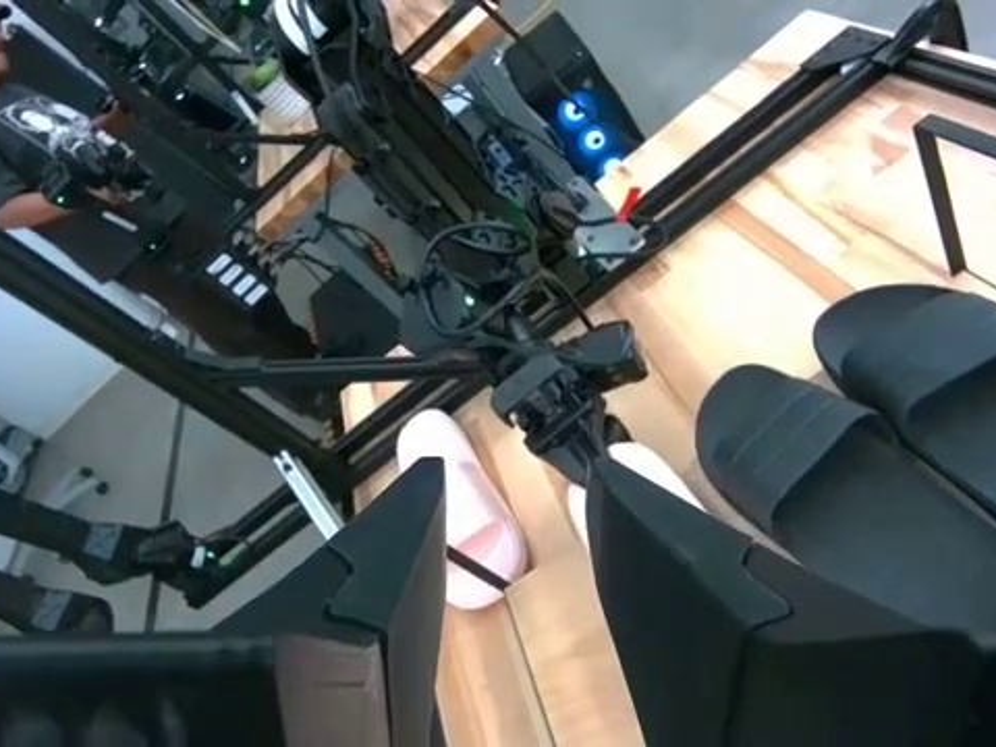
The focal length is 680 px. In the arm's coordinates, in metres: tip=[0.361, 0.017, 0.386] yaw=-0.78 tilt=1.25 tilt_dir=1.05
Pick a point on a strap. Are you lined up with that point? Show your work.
Strap: pixel (961, 330)
Spot straight below the gripper: below the image
Gap right in the image ≈ 0.111 m
Gap up in the image ≈ 0.214 m
Image right, in the arm's axes = (cos(yaw), sin(yaw)) = (cos(-0.78), sin(-0.78)) = (0.711, -0.703)
Image up, in the arm's axes = (-sin(yaw), cos(yaw)) = (0.703, 0.711)
Move = gap right × image right + gap up × image up = 0.111 × (0.711, -0.703) + 0.214 × (0.703, 0.711) = (0.229, 0.074) m
Target = tip + move = (0.361, 0.017) + (0.229, 0.074) = (0.590, 0.091) m
Distance to move = √(0.229² + 0.074²) = 0.241 m
Lined up (within 0.02 m)? 0.241 ≥ 0.02, so no
